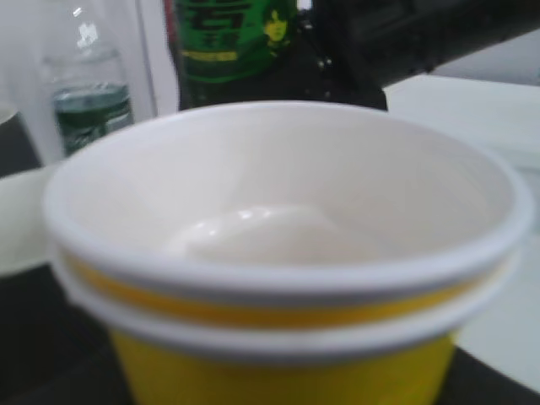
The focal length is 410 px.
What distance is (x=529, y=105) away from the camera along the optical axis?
53.9cm

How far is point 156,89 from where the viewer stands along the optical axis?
20.71 inches

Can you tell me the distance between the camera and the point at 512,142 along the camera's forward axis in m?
0.436

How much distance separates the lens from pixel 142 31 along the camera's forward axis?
19.14 inches

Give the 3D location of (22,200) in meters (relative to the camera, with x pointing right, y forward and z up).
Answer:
(-0.116, 0.196, -0.006)

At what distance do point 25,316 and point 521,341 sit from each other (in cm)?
20.9

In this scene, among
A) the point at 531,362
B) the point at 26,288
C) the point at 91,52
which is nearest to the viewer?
the point at 26,288

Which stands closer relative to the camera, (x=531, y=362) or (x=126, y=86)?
(x=531, y=362)

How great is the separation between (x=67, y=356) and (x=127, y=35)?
41.0 centimetres

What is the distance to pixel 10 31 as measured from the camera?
1.213 ft

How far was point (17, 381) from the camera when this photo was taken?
5.74 inches

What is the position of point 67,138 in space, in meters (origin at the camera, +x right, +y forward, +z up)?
(-0.160, 0.331, 0.039)

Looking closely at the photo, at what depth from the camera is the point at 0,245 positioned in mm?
181

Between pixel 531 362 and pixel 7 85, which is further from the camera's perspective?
pixel 7 85

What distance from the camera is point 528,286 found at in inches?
8.94

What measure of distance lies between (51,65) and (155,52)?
20.6cm

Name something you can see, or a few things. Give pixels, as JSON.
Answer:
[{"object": "cup", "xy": [278, 252]}, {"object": "sprite", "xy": [233, 42]}]

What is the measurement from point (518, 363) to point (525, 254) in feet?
0.279
